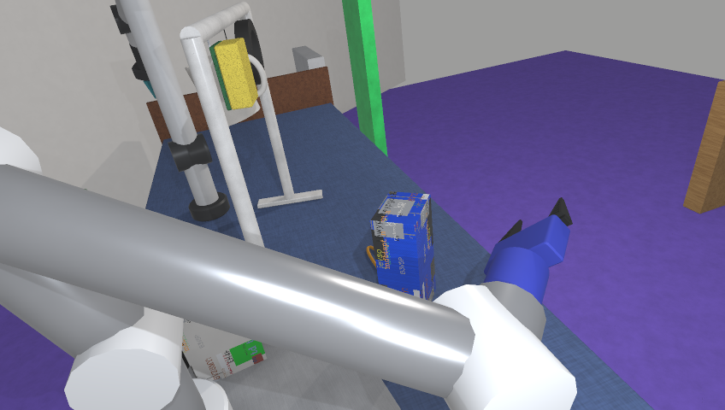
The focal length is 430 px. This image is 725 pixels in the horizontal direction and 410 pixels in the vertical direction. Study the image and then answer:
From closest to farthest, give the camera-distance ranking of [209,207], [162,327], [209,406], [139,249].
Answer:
[139,249], [162,327], [209,406], [209,207]

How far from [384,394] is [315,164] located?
2.584 ft

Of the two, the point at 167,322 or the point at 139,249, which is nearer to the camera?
the point at 139,249

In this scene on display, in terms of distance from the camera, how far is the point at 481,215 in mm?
2594

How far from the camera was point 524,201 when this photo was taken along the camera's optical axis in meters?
2.673

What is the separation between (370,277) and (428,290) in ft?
0.438

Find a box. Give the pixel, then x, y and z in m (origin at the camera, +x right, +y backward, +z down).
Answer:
[404, 243], at (0.058, -0.582, 0.053)

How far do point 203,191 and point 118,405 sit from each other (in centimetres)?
64.1

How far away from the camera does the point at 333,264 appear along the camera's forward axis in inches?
32.01

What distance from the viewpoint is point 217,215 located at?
102.3 centimetres

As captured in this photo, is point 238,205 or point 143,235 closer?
point 143,235

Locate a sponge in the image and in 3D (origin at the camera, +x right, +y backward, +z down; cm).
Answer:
(234, 73), at (-17.4, -57.8, -17.8)

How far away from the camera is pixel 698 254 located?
6.747ft

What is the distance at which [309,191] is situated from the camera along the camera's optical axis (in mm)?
1063

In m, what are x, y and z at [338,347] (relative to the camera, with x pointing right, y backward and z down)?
(-0.019, -0.336, 0.112)

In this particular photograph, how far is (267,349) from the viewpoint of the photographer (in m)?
0.649

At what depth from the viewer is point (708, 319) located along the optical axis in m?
1.728

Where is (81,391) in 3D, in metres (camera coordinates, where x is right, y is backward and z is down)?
(-0.264, -0.400, 0.176)

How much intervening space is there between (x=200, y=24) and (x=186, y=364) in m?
0.476
